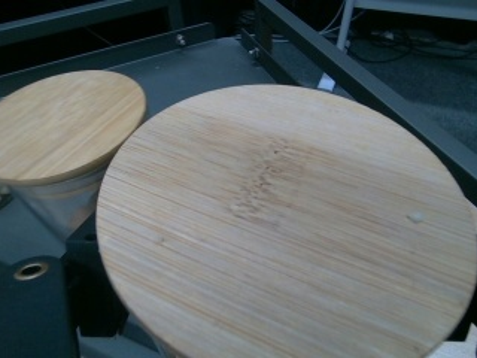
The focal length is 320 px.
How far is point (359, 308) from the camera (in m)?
0.06
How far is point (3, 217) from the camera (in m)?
0.21
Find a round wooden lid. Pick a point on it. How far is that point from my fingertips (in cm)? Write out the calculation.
Where the fingertips would meet: pixel (257, 203), depth ~ 11.2 cm
Round wooden lid: pixel (288, 242), depth ~ 6.8 cm
Forward = object depth - fingertip depth = 6.8 - 11.2 = -4.4 cm
Right of the fingertips ~ 0.3 cm
Down from the fingertips ~ 0.5 cm
Distance = sqrt(forward**2 + right**2 + down**2) = sqrt((-4.4)**2 + 0.3**2 + 0.5**2) = 4.4 cm
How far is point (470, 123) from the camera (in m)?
1.29
